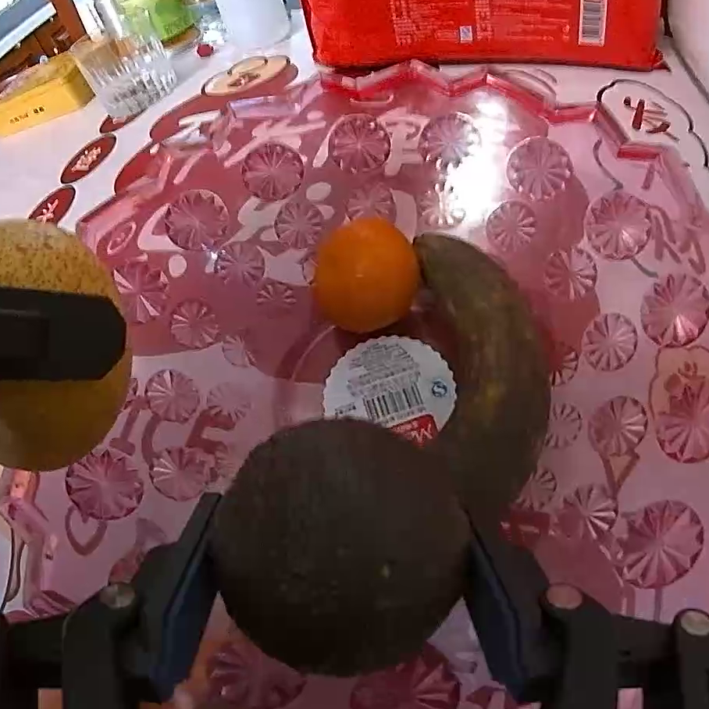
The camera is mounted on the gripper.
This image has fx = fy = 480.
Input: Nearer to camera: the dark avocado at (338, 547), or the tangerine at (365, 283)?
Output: the dark avocado
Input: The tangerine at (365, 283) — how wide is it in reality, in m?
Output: 0.04 m
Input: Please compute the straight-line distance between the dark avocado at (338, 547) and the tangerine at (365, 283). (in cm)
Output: 12 cm
